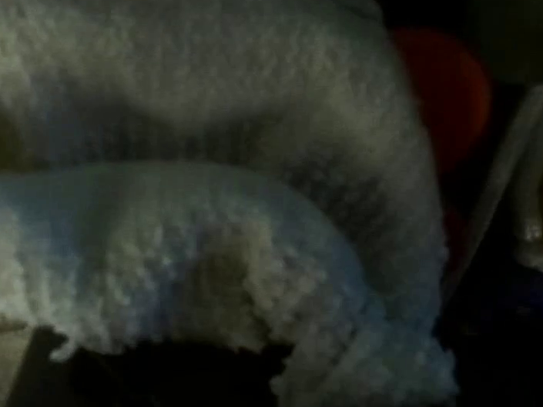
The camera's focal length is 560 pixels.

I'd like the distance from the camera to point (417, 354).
10.0 cm.
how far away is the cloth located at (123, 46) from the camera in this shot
That's 9.1 cm.
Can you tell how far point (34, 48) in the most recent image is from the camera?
It's 9.0 cm away.
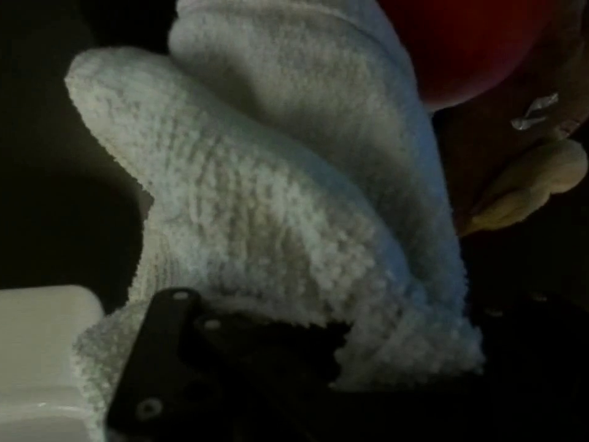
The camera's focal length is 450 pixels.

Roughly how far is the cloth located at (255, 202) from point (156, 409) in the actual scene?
Close to 5.9 cm.
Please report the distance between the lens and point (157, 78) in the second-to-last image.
I'd estimate 9.5 cm.
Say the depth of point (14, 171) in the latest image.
Looks like 21.6 cm.
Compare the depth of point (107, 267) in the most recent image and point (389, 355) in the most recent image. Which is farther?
Point (107, 267) in the most recent image lies farther out.
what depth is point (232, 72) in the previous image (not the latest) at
It's 9.6 cm away.
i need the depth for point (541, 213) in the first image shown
It's about 15.0 cm away.
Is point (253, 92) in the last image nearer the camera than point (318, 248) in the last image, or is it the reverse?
Looks like point (318, 248) in the last image.
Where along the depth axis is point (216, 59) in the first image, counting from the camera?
Maybe 9.5 cm.
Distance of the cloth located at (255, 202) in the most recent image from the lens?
It's about 12.1 cm away.
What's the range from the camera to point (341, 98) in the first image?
The depth is 10.1 cm.
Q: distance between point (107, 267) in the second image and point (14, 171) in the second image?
About 8.5 cm, straight-line.
